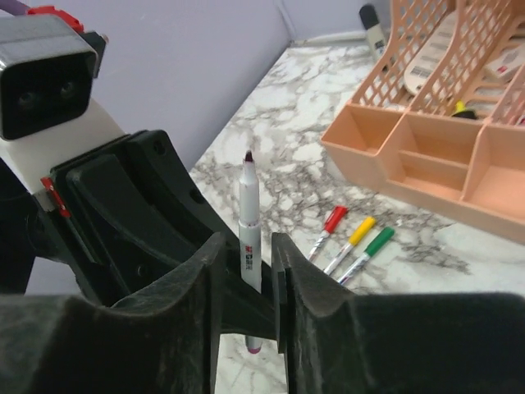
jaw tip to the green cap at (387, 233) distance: 26.9 centimeters
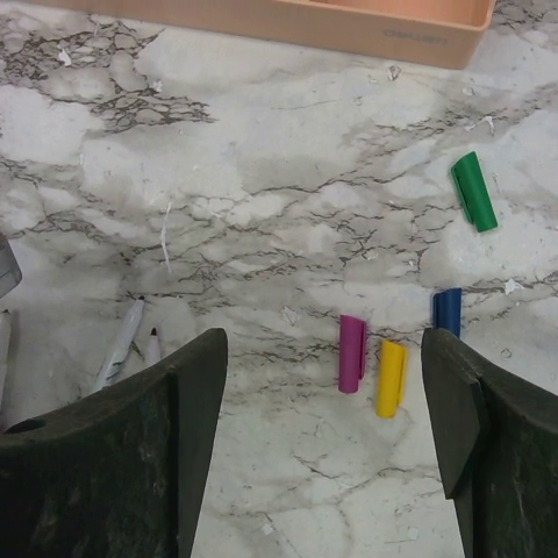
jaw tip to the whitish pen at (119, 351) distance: 15.9 centimeters
